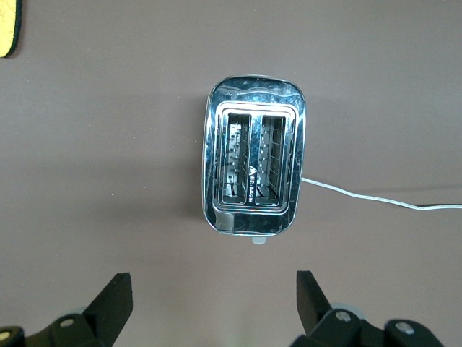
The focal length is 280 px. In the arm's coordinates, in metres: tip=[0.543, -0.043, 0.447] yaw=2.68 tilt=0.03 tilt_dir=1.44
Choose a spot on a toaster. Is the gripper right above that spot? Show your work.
Toaster: pixel (253, 173)
Going straight down, the gripper lands at: (222, 187)
Offset right in the image ≈ 0.048 m
Offset up in the image ≈ 0.020 m
Image right, in the arm's axes = (cos(yaw), sin(yaw)) = (cos(2.68), sin(2.68)) = (-0.895, 0.445)
Image up, in the arm's axes = (-sin(yaw), cos(yaw)) = (-0.445, -0.895)
Move = offset right · image right + offset up · image up = 0.048 · (-0.895, 0.445) + 0.020 · (-0.445, -0.895) = (-0.052, 0.003) m
Target = tip + move = (0.543, -0.043) + (-0.052, 0.003) = (0.491, -0.040) m
Length of the move = √((-0.052)² + 0.003²) = 0.052 m
Lined up (within 0.02 m)? 0.052 ≥ 0.02, so no
